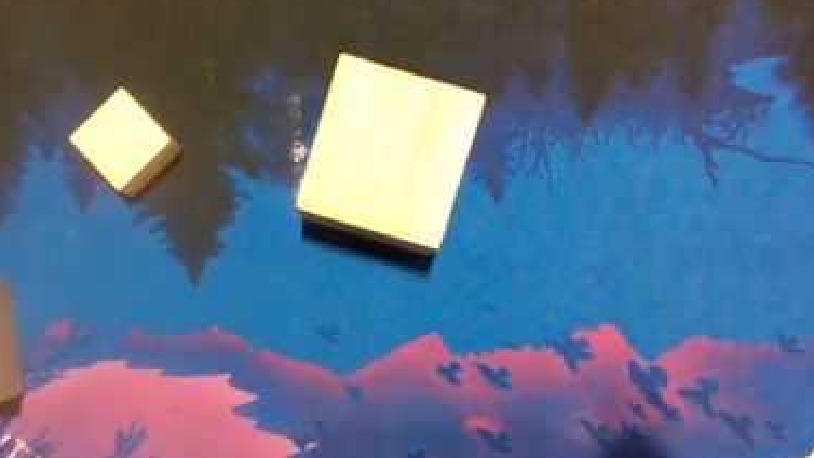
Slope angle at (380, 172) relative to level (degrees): 5
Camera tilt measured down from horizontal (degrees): 84
